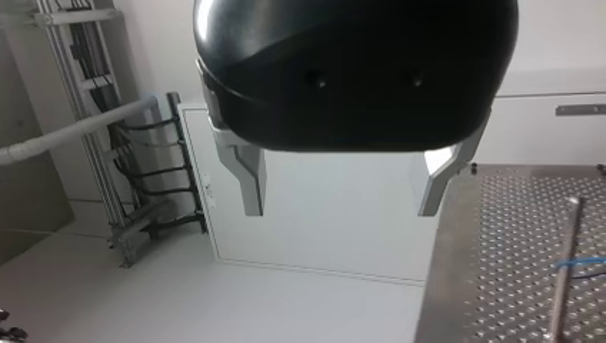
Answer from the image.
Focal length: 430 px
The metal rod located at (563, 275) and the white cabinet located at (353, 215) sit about 115 cm from each other.
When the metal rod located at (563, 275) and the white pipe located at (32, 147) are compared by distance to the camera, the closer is the metal rod.
